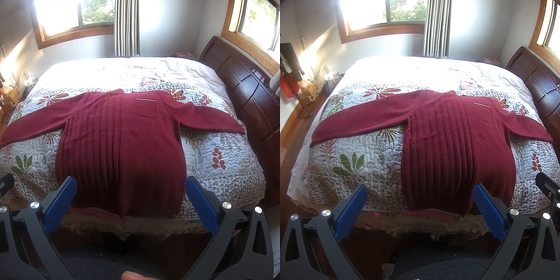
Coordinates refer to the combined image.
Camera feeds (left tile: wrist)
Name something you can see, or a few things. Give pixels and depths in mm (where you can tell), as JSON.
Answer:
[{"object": "dark wooden headboard", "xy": [259, 103]}, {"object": "bed", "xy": [227, 172], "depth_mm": 466}]

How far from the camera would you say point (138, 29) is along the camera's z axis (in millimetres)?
1310

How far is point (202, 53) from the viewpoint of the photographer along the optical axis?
4.327ft

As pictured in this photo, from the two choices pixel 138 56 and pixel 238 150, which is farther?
pixel 138 56

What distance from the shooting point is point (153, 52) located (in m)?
1.72

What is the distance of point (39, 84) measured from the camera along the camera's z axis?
0.97 metres

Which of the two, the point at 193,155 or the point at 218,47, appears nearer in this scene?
the point at 193,155

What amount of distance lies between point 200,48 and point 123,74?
5.000 ft

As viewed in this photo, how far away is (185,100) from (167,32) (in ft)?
5.34

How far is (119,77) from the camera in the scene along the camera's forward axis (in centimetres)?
99.5

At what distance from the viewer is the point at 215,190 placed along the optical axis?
1.453 feet

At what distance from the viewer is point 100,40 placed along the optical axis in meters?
1.50

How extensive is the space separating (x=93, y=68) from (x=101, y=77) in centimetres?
23.1

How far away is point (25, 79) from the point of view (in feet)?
5.18

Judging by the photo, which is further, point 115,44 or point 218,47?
point 115,44

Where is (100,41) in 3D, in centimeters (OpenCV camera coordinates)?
(-57.2, -149.1, 150.7)

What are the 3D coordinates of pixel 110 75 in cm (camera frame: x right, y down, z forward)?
(-23.9, -55.4, 100.9)

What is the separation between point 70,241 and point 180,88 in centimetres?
136.0
